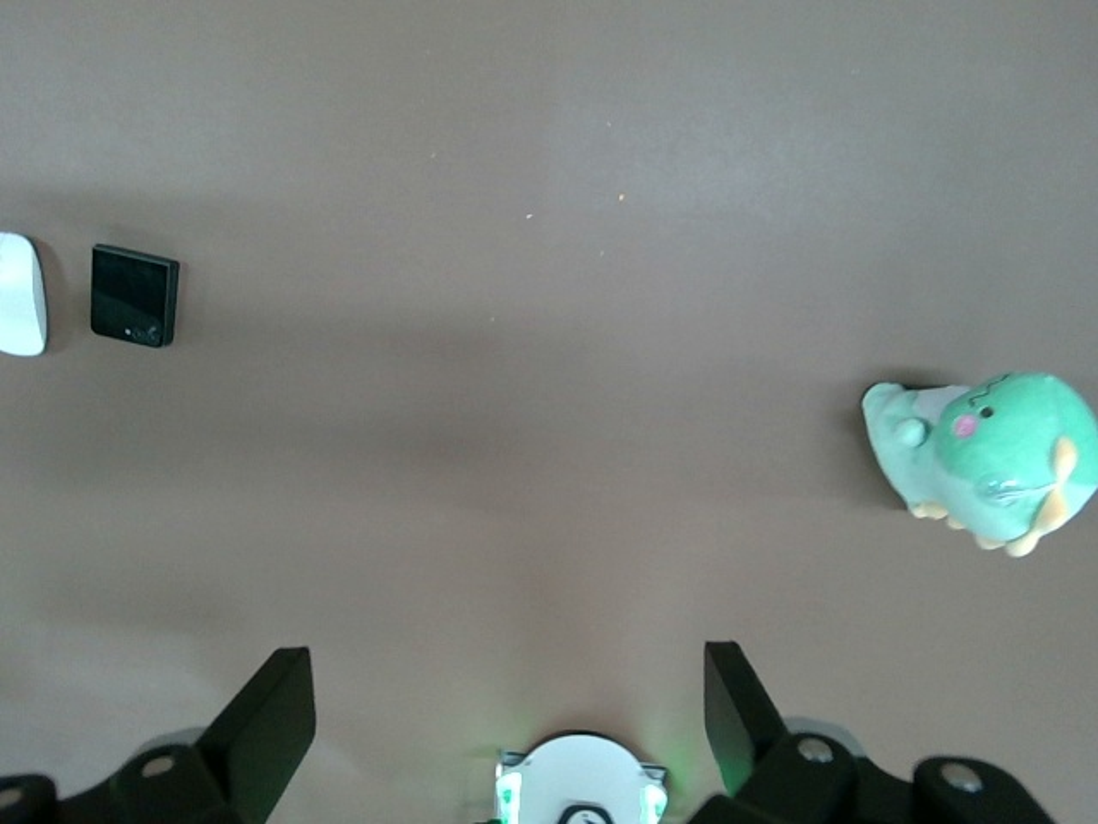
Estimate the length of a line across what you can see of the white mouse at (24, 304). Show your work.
True span: about 10.9 cm
Edges: (24, 237), (24, 354)
Apparent span = 354 - 237 = 117 px
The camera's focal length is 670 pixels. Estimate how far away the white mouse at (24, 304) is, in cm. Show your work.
Depth = focal length * true span / apparent span = 670 * 10.9 / 117 = 62.4 cm
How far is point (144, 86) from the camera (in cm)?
57.6
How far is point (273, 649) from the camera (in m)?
0.725
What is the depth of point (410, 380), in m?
0.638
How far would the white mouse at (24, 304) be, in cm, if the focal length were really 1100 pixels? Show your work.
Depth = focal length * true span / apparent span = 1100 * 10.9 / 117 = 102.5 cm
